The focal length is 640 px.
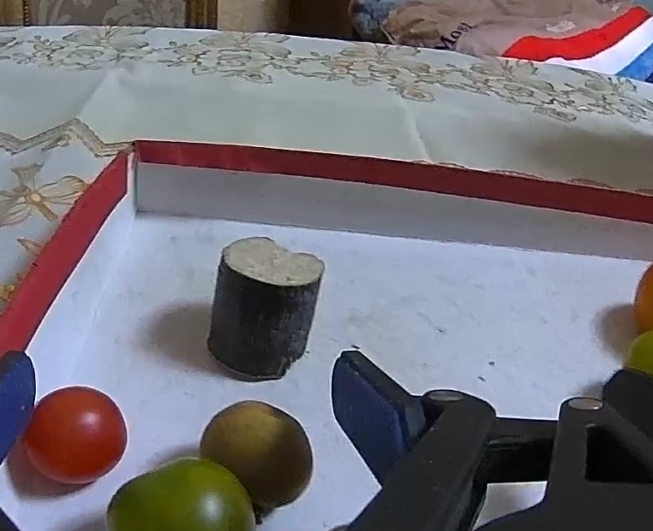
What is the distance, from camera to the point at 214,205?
0.27 meters

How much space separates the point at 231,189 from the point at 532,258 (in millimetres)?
139

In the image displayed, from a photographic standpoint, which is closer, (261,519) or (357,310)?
(261,519)

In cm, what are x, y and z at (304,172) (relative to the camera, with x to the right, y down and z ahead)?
(-0.9, -3.9, 26.9)

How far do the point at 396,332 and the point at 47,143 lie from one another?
0.22 metres

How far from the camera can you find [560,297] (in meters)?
0.26

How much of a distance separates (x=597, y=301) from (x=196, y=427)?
0.18 metres

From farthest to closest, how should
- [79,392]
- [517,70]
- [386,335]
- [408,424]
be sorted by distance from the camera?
[517,70] → [386,335] → [79,392] → [408,424]

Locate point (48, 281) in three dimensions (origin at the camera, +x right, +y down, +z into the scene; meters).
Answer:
(-0.086, 0.006, 0.187)

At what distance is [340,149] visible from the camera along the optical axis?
14.20 inches

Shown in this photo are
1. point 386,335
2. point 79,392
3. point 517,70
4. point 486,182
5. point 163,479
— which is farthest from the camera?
point 517,70

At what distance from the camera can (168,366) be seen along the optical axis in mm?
202

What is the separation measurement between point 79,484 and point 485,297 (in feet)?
0.56

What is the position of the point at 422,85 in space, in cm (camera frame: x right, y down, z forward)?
(7.7, -13.4, 47.2)

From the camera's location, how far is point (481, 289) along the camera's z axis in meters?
0.26

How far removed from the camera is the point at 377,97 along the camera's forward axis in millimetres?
438

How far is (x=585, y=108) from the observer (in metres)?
0.50

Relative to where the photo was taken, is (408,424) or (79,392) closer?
(408,424)

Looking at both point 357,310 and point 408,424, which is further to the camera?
point 357,310

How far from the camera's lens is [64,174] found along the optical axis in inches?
11.20

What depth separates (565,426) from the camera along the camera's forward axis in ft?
0.31

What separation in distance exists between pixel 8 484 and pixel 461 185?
0.21 metres

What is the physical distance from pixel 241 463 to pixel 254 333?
0.05 m
